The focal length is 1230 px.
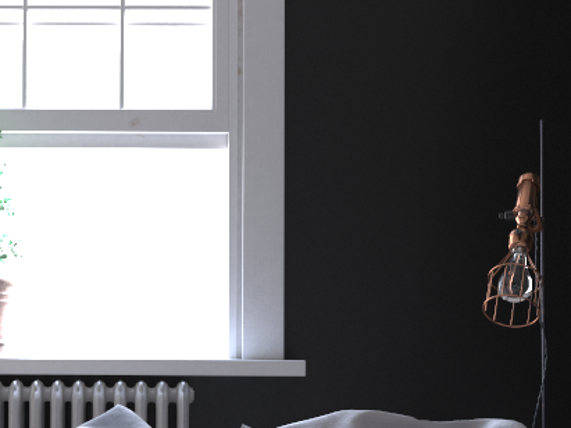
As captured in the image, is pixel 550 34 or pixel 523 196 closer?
pixel 523 196

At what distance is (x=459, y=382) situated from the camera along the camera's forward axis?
18.1 feet

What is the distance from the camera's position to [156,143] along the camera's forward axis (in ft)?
17.8

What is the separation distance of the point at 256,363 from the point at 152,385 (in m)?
0.54

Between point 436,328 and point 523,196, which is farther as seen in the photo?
point 436,328

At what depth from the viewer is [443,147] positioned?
562 cm

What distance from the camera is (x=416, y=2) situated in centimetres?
568

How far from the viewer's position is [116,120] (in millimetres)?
5368

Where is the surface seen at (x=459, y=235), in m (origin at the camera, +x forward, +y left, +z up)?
(5.58, -0.76, -0.10)

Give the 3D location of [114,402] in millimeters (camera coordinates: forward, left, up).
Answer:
(4982, 698, -772)

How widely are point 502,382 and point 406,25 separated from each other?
1638mm

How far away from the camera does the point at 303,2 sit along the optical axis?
5.63m

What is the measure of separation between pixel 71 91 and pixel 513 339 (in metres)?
2.23

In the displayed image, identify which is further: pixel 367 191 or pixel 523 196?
pixel 367 191

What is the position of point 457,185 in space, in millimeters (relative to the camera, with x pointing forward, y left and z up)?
(5608, -753, 120)

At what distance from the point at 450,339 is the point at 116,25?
6.63 feet

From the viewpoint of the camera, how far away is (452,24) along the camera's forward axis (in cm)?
569

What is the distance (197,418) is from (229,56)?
1594 mm

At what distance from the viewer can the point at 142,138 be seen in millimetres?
5426

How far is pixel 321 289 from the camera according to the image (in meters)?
5.49

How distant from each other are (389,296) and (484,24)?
1.28 metres
